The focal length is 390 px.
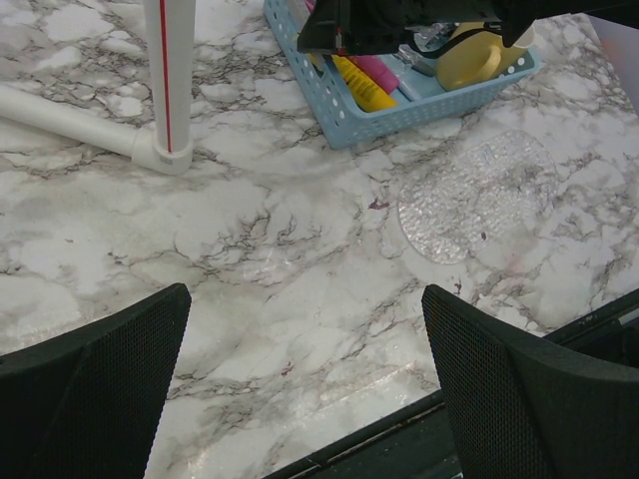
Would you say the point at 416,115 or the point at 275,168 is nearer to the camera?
the point at 275,168

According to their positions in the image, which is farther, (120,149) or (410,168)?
(410,168)

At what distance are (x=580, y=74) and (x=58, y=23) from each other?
0.756 m

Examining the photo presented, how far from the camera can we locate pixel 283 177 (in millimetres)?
410

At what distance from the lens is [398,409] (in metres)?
0.388

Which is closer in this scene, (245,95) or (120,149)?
(120,149)

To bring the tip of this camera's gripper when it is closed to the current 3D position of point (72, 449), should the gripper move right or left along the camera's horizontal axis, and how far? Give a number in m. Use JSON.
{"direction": "left", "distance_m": 0.047}

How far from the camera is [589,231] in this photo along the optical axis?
56.0cm

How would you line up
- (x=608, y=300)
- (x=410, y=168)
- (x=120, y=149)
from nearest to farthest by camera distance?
(x=120, y=149), (x=410, y=168), (x=608, y=300)

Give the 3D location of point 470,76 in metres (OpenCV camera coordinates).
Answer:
(0.181, -0.206, 0.476)

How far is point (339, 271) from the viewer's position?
0.404 metres

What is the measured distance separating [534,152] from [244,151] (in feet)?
1.384

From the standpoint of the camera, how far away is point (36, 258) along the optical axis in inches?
12.33

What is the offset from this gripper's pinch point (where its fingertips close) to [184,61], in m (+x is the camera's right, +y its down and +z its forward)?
(-0.074, -0.126, 0.077)

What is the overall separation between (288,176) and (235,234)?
3.39 inches

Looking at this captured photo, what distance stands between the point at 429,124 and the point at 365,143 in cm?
10.5

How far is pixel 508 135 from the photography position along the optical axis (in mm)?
553

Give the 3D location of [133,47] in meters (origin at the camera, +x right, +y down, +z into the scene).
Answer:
(-0.191, -0.198, 0.390)

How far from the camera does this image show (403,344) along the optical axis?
1.337ft

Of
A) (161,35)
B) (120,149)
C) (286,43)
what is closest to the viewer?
(161,35)

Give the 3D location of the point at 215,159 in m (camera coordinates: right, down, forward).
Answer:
(-0.107, -0.085, 0.389)

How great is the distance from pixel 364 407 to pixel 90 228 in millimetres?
298

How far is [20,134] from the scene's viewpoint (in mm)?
333

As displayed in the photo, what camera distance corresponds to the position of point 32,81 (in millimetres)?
348

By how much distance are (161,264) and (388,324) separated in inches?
9.07

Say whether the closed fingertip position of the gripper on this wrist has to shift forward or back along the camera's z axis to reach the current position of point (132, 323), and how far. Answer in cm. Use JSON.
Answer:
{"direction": "back", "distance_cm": 4.2}

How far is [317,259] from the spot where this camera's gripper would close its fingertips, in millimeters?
249
